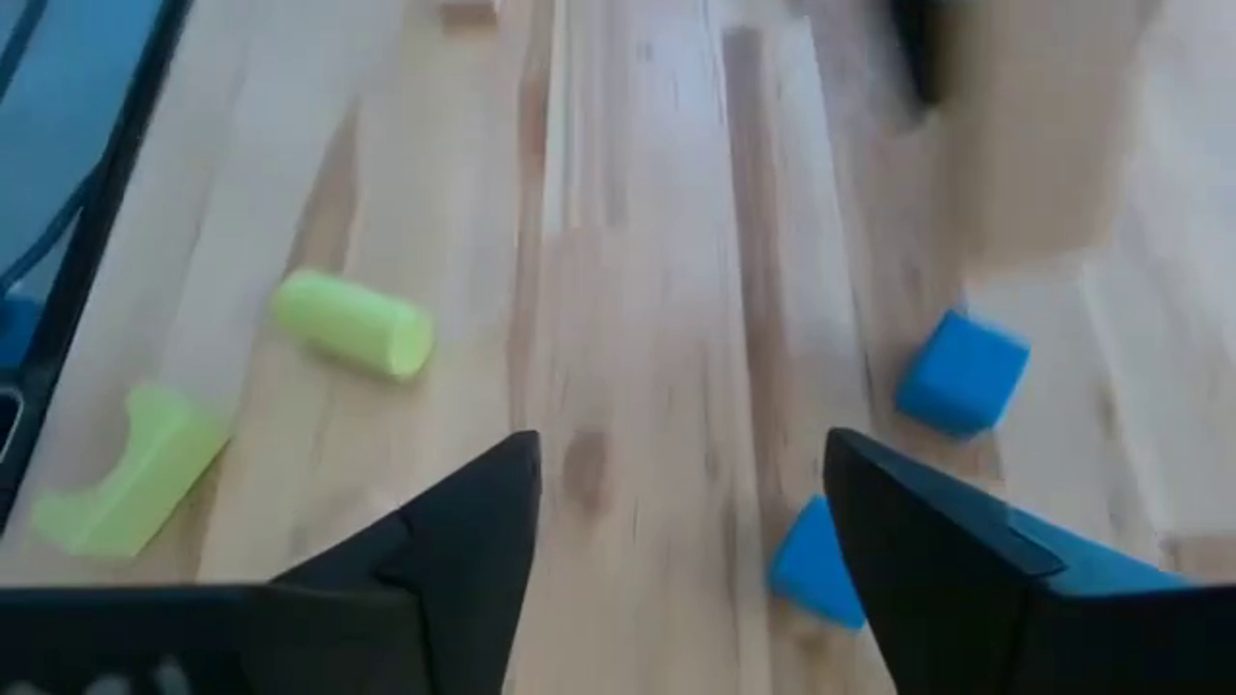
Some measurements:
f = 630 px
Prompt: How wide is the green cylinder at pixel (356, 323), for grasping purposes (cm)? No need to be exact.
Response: 3 cm

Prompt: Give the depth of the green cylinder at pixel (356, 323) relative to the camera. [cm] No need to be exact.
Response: 25 cm

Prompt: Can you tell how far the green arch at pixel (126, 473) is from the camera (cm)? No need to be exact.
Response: 23 cm

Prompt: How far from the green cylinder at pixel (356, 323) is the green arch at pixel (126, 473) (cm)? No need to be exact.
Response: 10 cm

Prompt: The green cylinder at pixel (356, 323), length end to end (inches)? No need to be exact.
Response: 3 in

